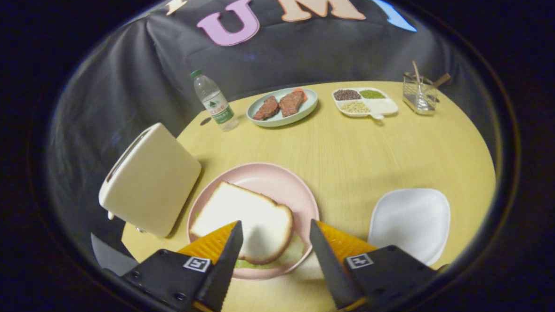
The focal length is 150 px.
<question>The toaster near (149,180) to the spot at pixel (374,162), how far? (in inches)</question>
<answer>About 15.7 in apart.</answer>
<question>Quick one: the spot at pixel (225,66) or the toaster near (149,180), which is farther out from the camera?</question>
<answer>The spot at pixel (225,66), by depth.</answer>
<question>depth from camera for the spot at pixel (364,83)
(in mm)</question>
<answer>Roughly 472 mm from the viewpoint.</answer>
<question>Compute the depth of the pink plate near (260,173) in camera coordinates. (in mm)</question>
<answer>Estimated at 264 mm.</answer>
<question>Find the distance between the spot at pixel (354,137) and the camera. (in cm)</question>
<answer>The spot at pixel (354,137) sits about 28.7 cm away.</answer>
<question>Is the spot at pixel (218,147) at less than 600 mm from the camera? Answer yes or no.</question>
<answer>yes</answer>
